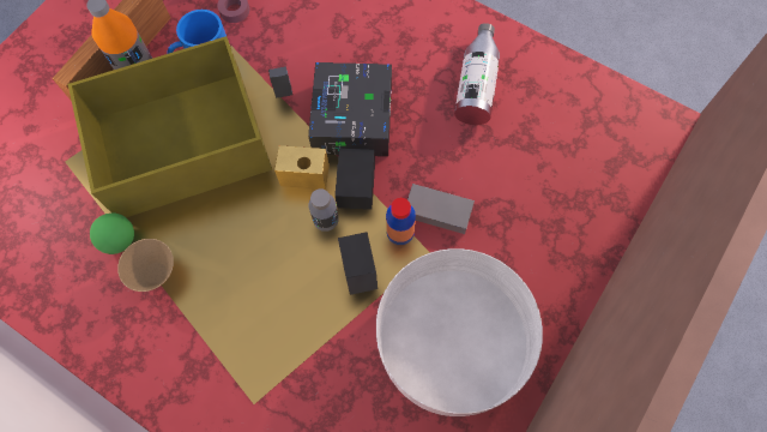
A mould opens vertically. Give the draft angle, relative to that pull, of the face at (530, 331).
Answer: approx. 5°
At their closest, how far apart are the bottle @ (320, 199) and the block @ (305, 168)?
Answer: approx. 3.3 cm
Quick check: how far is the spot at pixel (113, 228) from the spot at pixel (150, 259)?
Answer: approx. 7.8 cm
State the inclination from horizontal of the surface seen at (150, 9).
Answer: approx. 90°
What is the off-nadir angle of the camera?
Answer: approx. 22°
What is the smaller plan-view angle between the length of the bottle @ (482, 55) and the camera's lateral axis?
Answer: approx. 79°
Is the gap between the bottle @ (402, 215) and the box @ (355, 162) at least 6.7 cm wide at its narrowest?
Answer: no
